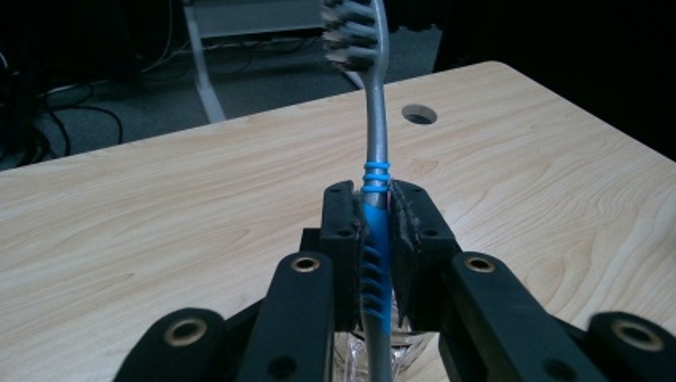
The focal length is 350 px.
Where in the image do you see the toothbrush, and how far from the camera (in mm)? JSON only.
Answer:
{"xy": [377, 198], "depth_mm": 99}

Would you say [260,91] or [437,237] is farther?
[260,91]

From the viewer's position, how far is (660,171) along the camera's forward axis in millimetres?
434

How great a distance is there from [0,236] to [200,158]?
17.7 cm

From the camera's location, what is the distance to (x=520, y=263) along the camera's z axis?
319mm

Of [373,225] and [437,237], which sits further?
[373,225]

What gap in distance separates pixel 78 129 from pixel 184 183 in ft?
4.541

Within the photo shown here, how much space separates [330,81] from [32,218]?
1.635 meters

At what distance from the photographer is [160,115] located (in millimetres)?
1502

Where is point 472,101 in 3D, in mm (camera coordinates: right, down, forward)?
(199, -134, 511)

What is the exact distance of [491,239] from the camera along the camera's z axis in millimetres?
336

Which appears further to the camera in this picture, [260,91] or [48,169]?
[260,91]

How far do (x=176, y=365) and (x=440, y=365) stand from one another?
24.5 cm

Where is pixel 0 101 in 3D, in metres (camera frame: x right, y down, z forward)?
(-1.149, -0.308, 1.173)

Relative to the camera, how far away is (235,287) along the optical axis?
0.917 ft

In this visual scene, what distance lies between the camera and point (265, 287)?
0.282 m

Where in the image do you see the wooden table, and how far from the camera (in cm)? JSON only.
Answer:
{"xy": [160, 207], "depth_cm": 32.8}

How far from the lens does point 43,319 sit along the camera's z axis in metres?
0.249

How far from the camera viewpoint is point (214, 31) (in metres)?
1.467
